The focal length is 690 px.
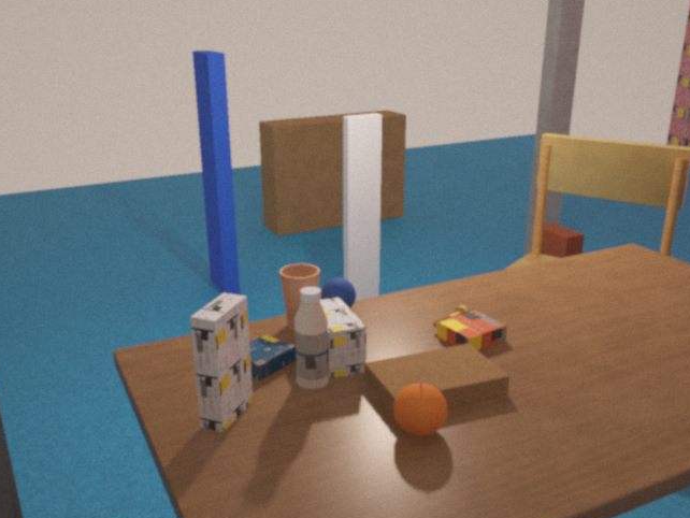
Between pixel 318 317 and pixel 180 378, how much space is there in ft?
0.82

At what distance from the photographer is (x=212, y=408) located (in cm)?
93.2

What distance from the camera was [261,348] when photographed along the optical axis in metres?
1.11

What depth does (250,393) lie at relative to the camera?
100.6 cm

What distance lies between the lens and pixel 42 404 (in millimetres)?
2279

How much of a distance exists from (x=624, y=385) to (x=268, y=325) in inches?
23.70

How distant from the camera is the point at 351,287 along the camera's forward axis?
1293 mm

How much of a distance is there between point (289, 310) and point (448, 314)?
0.30m

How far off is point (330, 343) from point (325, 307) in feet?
0.31

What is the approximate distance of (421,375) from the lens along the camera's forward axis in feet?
3.37

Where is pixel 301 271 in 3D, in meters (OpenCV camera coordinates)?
(-0.079, 0.023, 1.261)

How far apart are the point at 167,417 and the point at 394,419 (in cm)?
32.3

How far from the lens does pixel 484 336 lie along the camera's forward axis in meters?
1.17

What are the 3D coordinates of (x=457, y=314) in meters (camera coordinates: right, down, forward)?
(0.202, 0.101, 1.260)

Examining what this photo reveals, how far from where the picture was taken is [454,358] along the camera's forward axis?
107.8 centimetres

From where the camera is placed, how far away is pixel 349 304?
4.227ft

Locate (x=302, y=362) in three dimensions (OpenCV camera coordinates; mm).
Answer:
(-64, 156, 1039)
